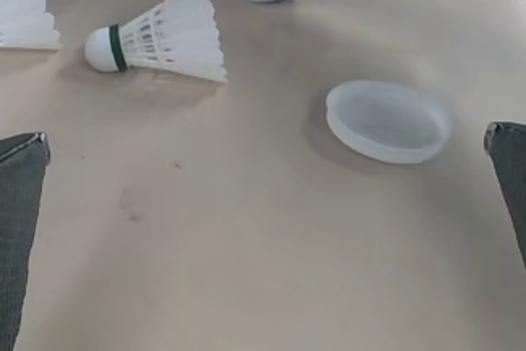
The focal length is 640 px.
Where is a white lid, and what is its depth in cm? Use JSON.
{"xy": [388, 122], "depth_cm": 35.0}
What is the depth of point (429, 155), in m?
0.34
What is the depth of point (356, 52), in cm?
46.1
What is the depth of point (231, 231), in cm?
28.0
